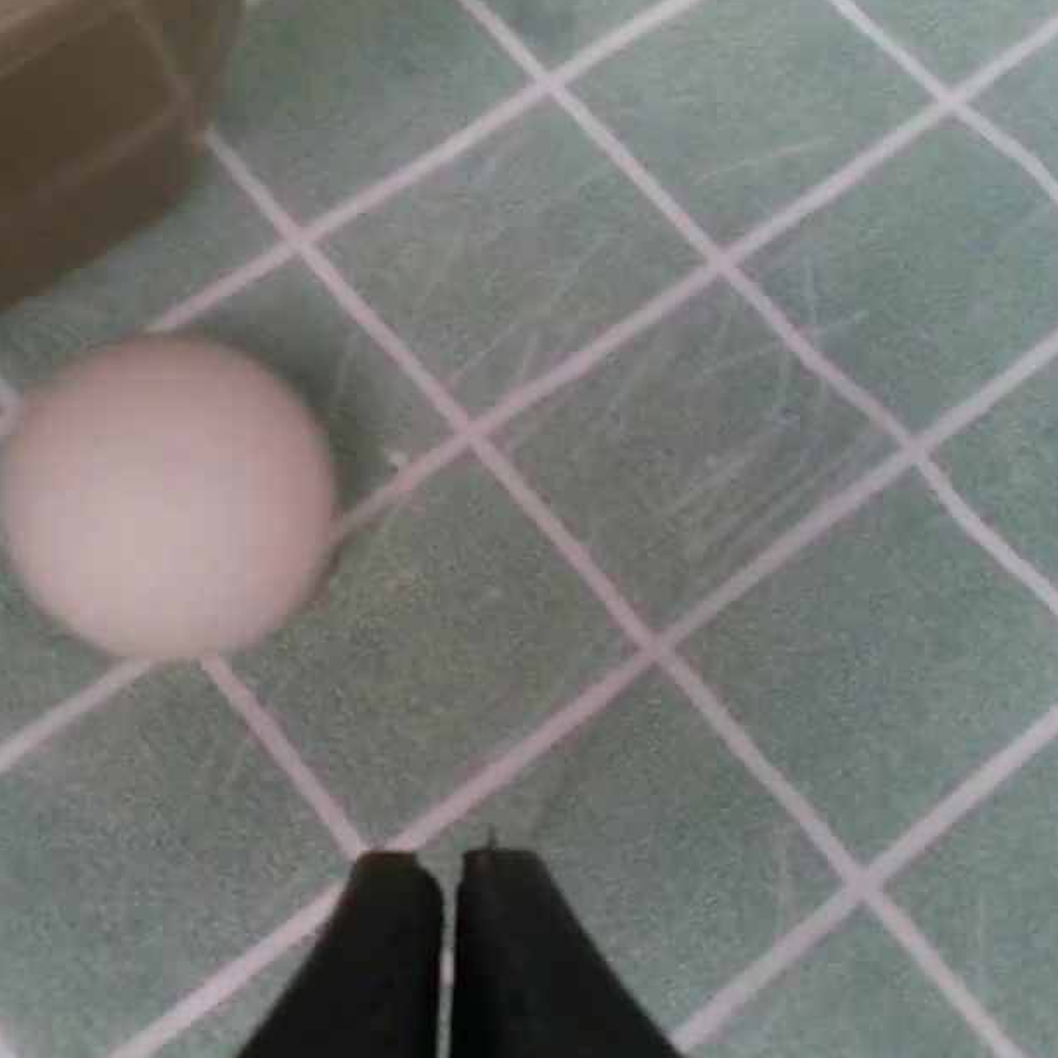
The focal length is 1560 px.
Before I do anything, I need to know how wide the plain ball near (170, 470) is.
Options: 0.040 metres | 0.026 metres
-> 0.040 metres
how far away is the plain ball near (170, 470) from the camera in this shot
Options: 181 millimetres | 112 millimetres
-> 181 millimetres
